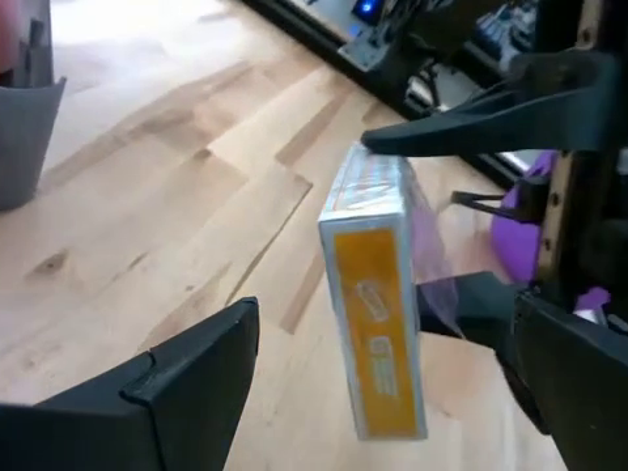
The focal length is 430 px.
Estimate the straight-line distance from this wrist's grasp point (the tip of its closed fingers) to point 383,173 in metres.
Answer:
0.042

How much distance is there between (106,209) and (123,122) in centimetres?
9.0

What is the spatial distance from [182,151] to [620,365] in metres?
0.319

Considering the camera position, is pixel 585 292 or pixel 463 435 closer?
pixel 585 292

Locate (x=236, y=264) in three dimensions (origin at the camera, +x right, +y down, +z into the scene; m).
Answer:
(-0.050, 0.019, 0.284)

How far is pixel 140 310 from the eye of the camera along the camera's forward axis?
0.233m

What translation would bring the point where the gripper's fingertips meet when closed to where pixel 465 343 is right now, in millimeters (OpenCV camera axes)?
(106, 69, 232)

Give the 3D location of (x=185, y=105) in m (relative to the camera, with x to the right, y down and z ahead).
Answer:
(-0.109, -0.111, 0.373)

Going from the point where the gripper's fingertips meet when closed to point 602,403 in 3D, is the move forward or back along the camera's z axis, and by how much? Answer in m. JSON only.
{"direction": "back", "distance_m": 0.038}

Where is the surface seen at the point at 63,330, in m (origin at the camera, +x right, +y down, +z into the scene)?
(-0.118, 0.045, 0.209)

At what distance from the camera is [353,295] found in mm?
99

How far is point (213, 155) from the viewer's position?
0.347 m

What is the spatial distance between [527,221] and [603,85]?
79 millimetres

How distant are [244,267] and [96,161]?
0.117m

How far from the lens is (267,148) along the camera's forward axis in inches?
15.32

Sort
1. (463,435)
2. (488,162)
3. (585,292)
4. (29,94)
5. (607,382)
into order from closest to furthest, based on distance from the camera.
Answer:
(607,382) < (585,292) < (29,94) < (463,435) < (488,162)

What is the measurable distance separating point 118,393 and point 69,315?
0.177m

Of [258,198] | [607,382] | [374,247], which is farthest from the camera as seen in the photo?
[258,198]

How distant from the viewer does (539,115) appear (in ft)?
0.442

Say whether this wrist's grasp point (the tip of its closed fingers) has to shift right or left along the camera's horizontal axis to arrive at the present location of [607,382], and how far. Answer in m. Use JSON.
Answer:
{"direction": "right", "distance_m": 0.031}

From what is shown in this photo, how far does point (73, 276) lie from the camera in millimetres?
229

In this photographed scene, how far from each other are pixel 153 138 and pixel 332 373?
216 millimetres

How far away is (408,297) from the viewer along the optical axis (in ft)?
0.314

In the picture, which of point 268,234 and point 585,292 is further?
point 268,234

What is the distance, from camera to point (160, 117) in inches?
13.70

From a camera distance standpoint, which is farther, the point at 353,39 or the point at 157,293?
the point at 353,39

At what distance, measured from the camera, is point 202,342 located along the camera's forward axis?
81 millimetres
